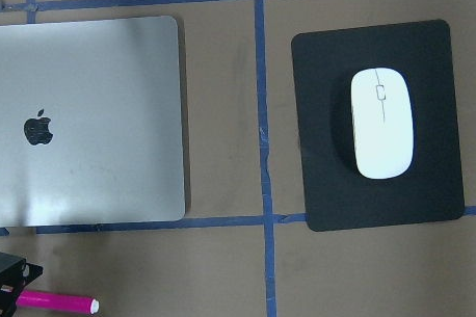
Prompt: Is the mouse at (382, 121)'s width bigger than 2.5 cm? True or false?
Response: true

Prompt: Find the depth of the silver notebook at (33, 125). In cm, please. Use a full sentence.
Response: The distance from the camera to the silver notebook at (33, 125) is 50.3 cm.

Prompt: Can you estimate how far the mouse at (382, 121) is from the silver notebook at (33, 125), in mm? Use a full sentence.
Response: The real-world distance between the silver notebook at (33, 125) and the mouse at (382, 121) is approximately 355 mm.

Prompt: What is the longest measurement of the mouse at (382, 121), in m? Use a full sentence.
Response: The true length of the mouse at (382, 121), not its pixel size, is 0.111 m.

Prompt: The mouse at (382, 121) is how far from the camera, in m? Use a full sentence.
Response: Relative to the camera, the mouse at (382, 121) sits at a depth of 0.477 m.

